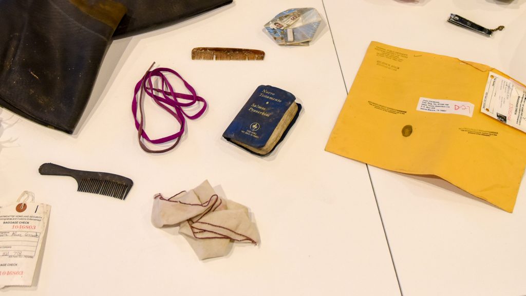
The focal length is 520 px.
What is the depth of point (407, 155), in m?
0.809
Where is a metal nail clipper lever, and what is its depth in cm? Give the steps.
Pixel: (472, 25)
Endpoints: (449, 18), (502, 30)
Span in the image = sqrt((502 - 449)^2 + (30 - 18)^2) = 54 px
Actual span ≈ 10.0 cm
Distance from the camera = focal length * actual span / span in the image = 520 * 10.0 / 54 = 96.3 cm
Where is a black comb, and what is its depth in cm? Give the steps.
Pixel: (92, 180)
Endpoints: (39, 167), (129, 189)
Span in the image = sqrt((129 - 39)^2 + (189 - 167)^2) = 93 px
Actual span ≈ 13.9 cm
Distance from the camera = focal length * actual span / span in the image = 520 * 13.9 / 93 = 77.7 cm
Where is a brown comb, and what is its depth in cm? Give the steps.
Pixel: (226, 54)
Endpoints: (192, 53), (264, 55)
Span in the image = sqrt((264 - 192)^2 + (55 - 53)^2) = 72 px
Actual span ≈ 12.8 cm
Distance from the camera = focal length * actual span / span in the image = 520 * 12.8 / 72 = 92.4 cm
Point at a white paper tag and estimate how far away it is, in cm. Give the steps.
Pixel: (445, 106)
Endpoints: (418, 104), (472, 109)
Span in the image = sqrt((472 - 418)^2 + (109 - 104)^2) = 54 px
Actual span ≈ 8.8 cm
Distance from the camera = focal length * actual span / span in the image = 520 * 8.8 / 54 = 84.7 cm
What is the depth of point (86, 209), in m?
0.771
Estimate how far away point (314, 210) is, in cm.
76.9
